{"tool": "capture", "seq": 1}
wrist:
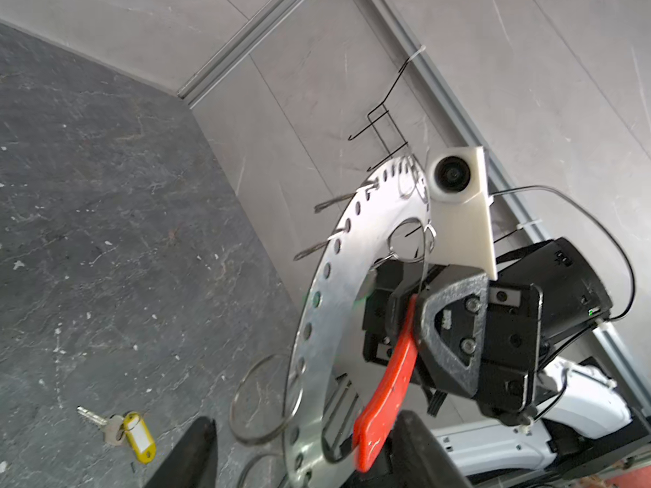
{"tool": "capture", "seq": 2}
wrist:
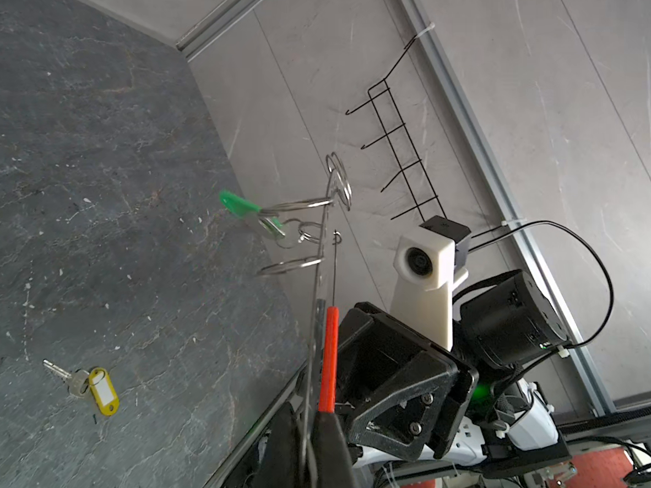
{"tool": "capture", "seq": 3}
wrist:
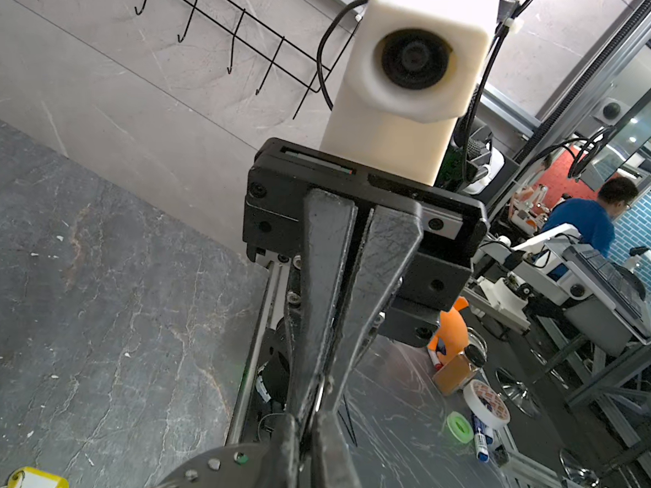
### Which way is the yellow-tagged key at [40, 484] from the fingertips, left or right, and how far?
Left by 23.3 cm.

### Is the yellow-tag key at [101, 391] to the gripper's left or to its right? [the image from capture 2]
Left.

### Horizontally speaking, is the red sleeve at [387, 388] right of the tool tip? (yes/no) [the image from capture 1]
Yes.

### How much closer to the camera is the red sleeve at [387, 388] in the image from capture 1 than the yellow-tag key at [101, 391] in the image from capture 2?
24.5 cm.

